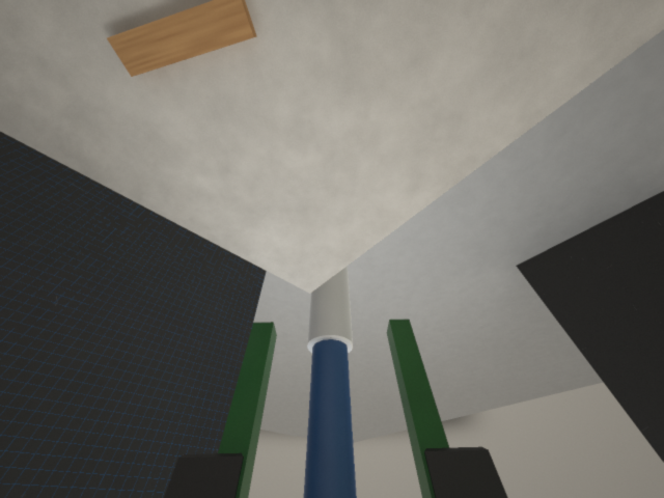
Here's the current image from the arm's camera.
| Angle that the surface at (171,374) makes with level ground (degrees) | 90 deg |
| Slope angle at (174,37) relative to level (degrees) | 0 deg |
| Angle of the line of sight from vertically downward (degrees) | 42 deg |
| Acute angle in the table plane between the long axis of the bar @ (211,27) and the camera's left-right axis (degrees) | 13 deg |
